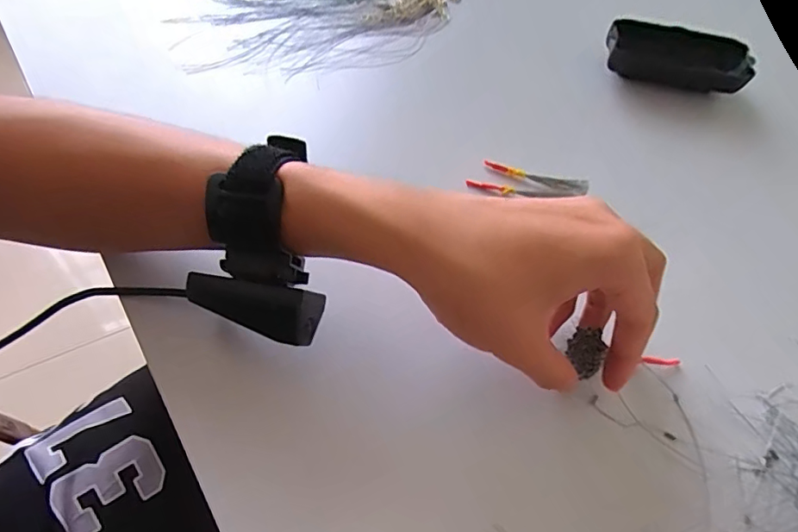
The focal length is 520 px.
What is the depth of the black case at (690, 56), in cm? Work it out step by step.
Endpoints: (606, 44), (755, 72)
Real size: about 12.5 cm
Size in the image = sqrt((755 - 606)^2 + (72 - 44)^2) = 152 px
Distance from the camera = focal length * real size / size in the image = 520 * 12.5 / 152 = 42.8 cm
